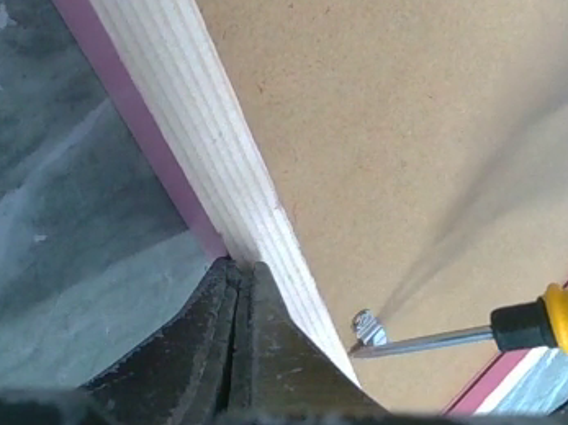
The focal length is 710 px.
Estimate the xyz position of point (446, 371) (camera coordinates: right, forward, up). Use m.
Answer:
(0.065, 0.288, -0.064)

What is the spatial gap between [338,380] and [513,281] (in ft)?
0.703

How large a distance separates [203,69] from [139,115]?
1.4 centimetres

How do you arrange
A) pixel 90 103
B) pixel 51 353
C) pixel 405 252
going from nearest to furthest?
pixel 90 103 → pixel 51 353 → pixel 405 252

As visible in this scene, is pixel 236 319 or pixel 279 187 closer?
pixel 236 319

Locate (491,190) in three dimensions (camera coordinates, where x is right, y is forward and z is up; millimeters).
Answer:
(67, 229, 7)

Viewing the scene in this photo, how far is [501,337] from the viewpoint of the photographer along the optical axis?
0.192 meters

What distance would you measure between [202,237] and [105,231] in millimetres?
20

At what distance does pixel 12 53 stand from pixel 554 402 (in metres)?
0.418

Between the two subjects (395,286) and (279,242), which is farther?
(395,286)

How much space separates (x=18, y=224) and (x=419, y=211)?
11.7cm

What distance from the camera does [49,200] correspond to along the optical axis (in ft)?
0.435

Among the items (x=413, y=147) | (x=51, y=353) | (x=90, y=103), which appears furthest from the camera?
(x=413, y=147)

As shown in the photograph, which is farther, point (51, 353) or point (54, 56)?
point (51, 353)

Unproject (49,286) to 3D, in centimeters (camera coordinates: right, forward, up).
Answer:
(-4.7, 14.3, -1.5)

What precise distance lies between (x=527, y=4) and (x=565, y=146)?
0.077 m

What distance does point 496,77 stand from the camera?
19.7 cm

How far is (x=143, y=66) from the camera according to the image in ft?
0.375

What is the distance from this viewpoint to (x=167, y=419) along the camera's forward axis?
0.070 meters

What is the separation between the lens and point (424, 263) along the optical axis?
0.225m

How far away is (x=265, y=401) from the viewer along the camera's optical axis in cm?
7.8

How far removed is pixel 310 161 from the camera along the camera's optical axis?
0.534 ft

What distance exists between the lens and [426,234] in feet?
0.709
